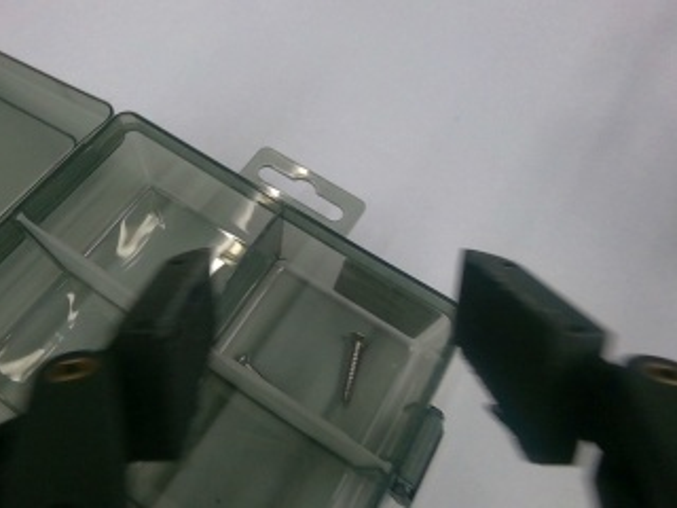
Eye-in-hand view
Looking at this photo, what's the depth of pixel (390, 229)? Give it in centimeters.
about 19.6 cm
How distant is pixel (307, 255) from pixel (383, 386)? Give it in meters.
about 0.055 m
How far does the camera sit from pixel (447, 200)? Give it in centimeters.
about 20.6 cm
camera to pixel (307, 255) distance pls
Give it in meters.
about 0.160 m
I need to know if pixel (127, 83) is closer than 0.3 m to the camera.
yes
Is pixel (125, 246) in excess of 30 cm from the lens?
no
